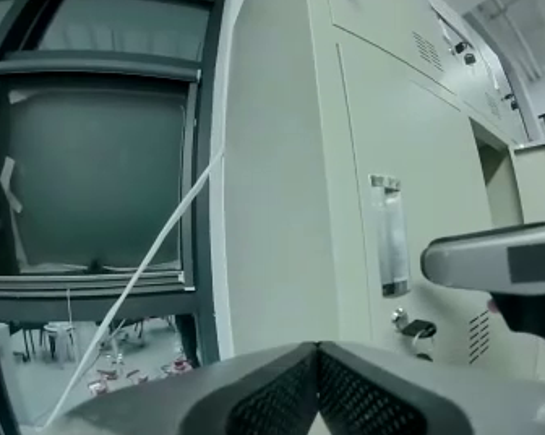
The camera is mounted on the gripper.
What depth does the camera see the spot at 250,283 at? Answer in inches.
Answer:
14.1in
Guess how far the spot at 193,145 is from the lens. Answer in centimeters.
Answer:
88.5cm
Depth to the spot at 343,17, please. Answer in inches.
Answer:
9.1in
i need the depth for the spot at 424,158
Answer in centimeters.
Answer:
23.6cm
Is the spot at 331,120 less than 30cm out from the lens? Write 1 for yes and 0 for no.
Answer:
1
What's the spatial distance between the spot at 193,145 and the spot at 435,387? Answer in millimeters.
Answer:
951mm
